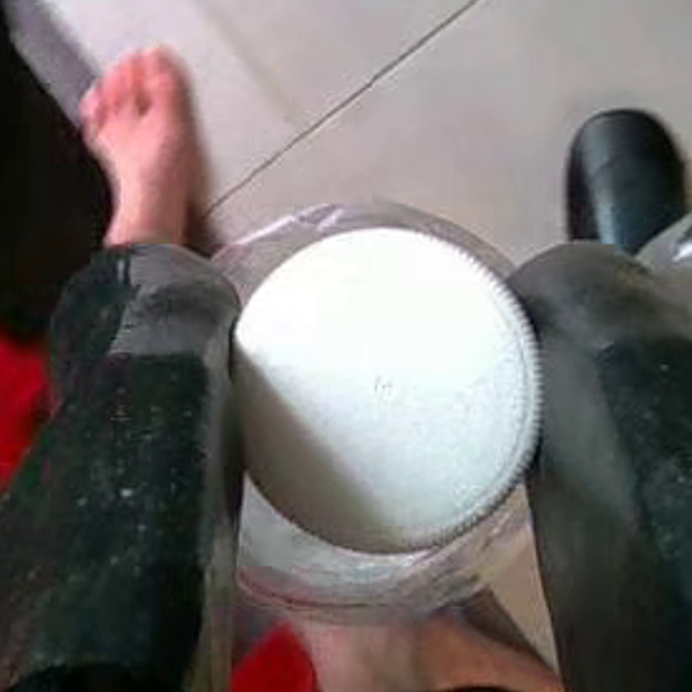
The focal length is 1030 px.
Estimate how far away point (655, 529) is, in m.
0.061
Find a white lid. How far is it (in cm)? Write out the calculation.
Pixel: (383, 346)
Endpoints: (386, 230), (386, 552)
Size in the image = 552 - 230 = 322 px
Actual size ≈ 2.7 cm
Depth = focal length * actual size / size in the image = 1030 * 2.7 / 322 = 8.6 cm
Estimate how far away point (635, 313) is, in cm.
8.1
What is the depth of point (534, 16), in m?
0.648
